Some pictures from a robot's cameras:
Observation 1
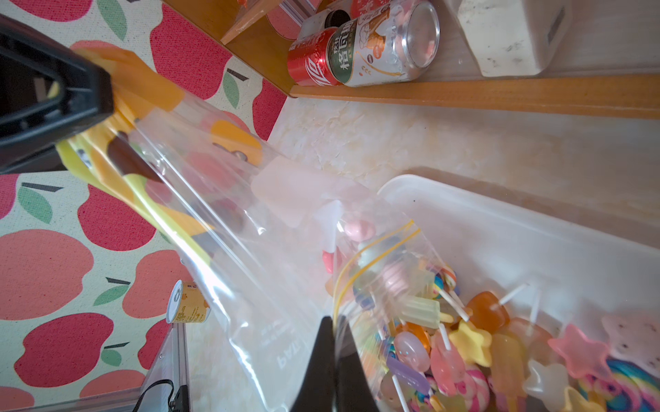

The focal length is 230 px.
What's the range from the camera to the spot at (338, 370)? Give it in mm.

67 mm.

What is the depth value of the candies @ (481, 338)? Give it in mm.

134 mm.

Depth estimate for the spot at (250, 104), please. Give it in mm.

531 mm.

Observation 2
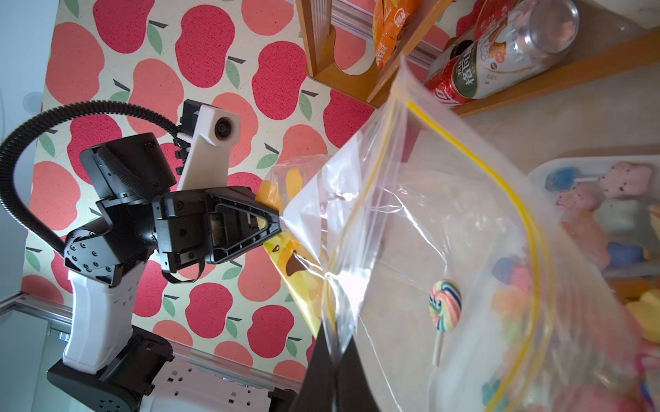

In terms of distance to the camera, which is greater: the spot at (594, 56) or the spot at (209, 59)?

The spot at (209, 59).

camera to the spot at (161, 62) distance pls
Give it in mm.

608 mm.

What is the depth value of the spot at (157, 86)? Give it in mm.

619 mm.

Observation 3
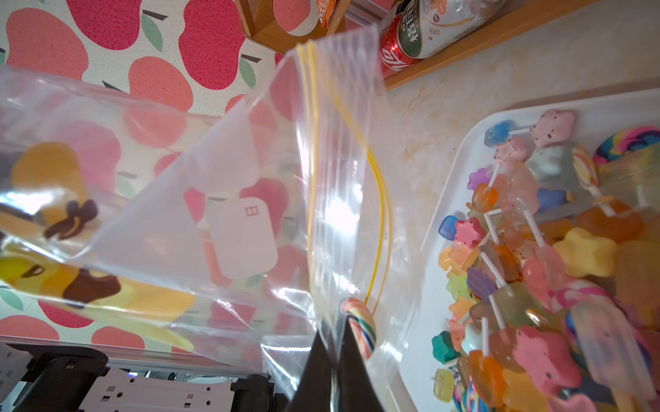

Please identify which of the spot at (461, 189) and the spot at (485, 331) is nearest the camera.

The spot at (485, 331).

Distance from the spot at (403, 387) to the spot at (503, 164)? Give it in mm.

221 mm.

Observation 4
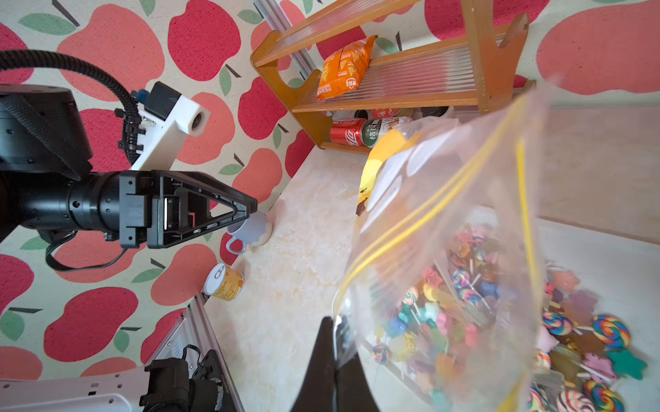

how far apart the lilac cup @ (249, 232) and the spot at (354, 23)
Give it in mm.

482 mm.

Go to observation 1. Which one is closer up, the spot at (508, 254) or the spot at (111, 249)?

The spot at (508, 254).

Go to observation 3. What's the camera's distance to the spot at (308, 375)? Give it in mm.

65 mm.

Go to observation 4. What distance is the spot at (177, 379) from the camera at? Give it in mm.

405 mm.

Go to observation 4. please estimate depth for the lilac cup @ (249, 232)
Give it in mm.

598 mm.

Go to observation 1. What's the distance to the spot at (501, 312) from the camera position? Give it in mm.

144 mm.

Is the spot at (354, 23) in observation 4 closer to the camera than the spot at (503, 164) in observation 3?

No.

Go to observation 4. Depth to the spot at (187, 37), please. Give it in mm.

556 mm.

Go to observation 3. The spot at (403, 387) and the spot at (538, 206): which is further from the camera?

The spot at (403, 387).

